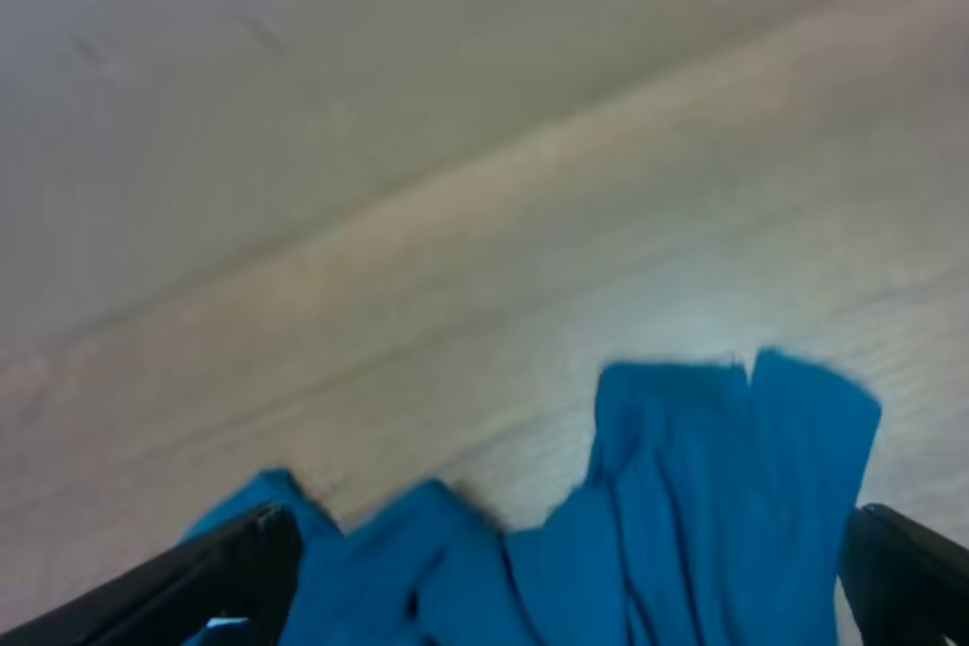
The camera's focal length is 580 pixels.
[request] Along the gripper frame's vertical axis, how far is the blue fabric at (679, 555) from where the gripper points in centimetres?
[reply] Down 20.8cm
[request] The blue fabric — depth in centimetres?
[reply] 35.6cm
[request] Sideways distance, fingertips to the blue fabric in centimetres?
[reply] Right 6.6cm
